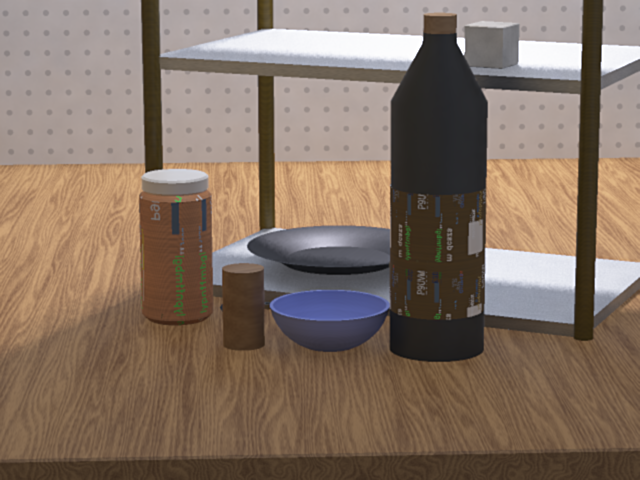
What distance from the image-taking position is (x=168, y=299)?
1.83 m

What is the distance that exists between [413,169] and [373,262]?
0.35m

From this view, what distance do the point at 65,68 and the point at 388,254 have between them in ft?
2.55

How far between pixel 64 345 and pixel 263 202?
1.569ft

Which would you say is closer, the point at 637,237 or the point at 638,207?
the point at 637,237

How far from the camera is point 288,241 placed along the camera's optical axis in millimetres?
2085

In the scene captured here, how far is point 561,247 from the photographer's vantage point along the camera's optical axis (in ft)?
7.08

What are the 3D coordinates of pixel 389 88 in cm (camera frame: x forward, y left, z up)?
(267.4, -9.9, 21.5)

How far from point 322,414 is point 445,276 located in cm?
20.4

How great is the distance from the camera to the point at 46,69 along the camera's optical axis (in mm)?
2646

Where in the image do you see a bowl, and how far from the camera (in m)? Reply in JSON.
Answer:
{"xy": [329, 309], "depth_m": 1.811}

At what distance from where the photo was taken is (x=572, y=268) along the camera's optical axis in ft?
6.58

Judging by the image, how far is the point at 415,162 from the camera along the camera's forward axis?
1.68 metres

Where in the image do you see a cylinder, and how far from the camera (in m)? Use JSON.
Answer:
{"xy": [243, 306], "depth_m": 1.742}

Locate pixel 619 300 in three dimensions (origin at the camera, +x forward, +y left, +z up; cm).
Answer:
(190.1, -30.2, -6.1)

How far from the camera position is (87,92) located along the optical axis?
2.66 meters

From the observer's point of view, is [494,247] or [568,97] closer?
[494,247]

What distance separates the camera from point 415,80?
66.01 inches

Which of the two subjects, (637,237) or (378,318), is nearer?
(378,318)
